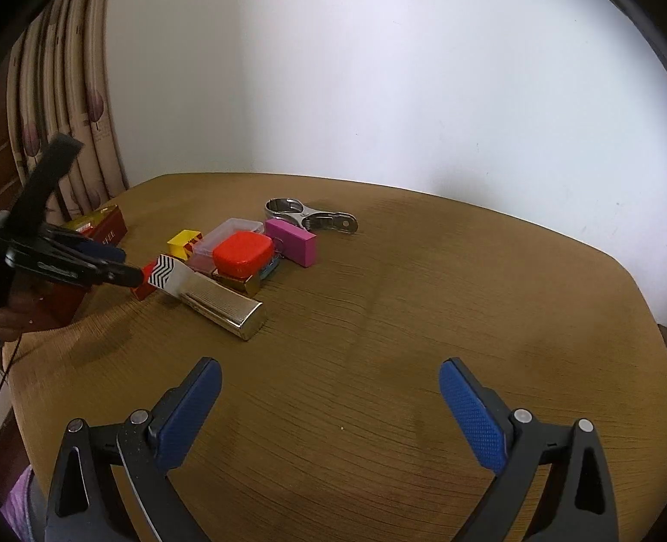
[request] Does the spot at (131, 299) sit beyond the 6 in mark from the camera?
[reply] Yes
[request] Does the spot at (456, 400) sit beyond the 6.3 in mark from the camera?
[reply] No
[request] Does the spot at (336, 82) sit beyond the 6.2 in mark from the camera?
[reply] Yes
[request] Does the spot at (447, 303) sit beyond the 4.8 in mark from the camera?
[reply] Yes
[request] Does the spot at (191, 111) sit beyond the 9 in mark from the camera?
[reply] Yes
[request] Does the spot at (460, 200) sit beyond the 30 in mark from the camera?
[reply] No
